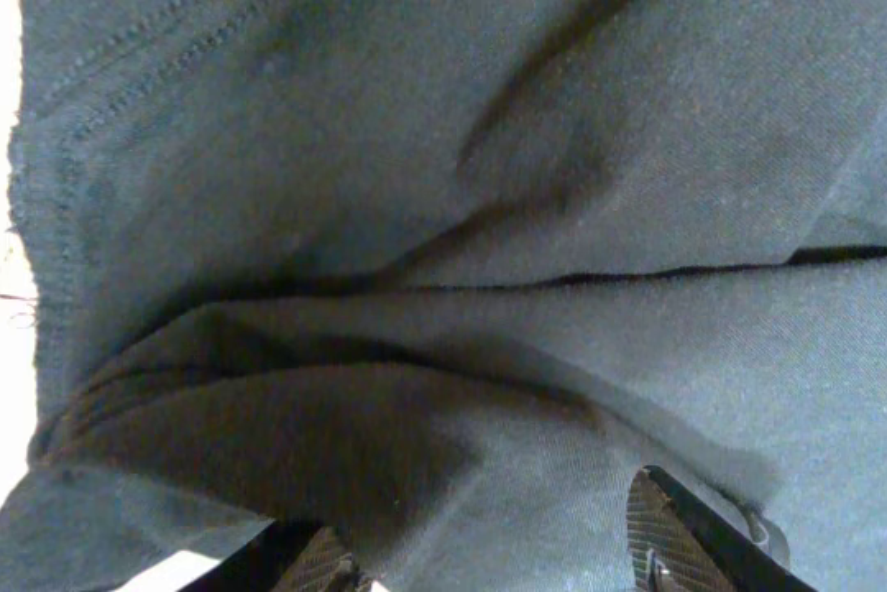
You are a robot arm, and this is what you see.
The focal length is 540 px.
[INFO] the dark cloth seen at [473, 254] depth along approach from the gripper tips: 3 centimeters
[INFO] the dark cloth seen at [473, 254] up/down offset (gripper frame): up 3 centimeters
